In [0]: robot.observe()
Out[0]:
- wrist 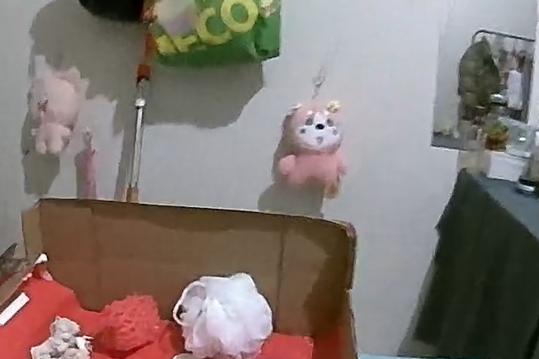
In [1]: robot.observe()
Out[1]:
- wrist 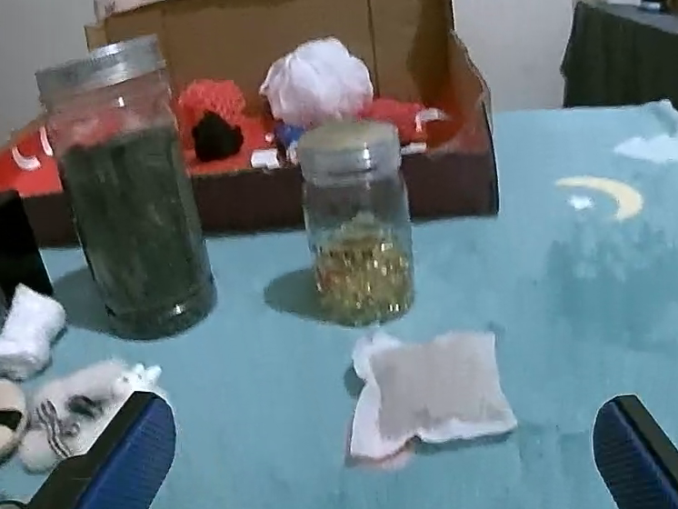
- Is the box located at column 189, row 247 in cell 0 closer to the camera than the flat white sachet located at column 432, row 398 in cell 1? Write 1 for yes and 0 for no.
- 0
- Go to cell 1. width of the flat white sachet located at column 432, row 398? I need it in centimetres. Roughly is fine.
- 5 cm.
